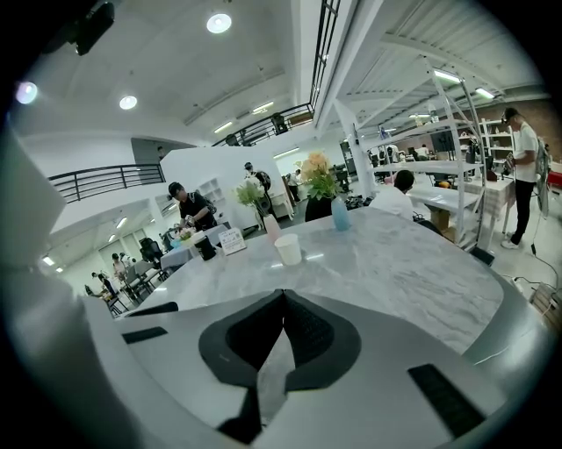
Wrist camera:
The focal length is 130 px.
### Find the distance between the sign card located at 233,241 and the camera.
Depth: 64.0 cm.

### From the camera's point of view, is point 365,203 more than 100 cm away? Reply YES or NO.
YES

### Depth reading at point 406,265?
It's about 21.6 cm away.

### Point 267,225: less than 22 cm from camera? Reply YES or NO.
NO

### the depth at point 367,167?
I'd estimate 234.7 cm.

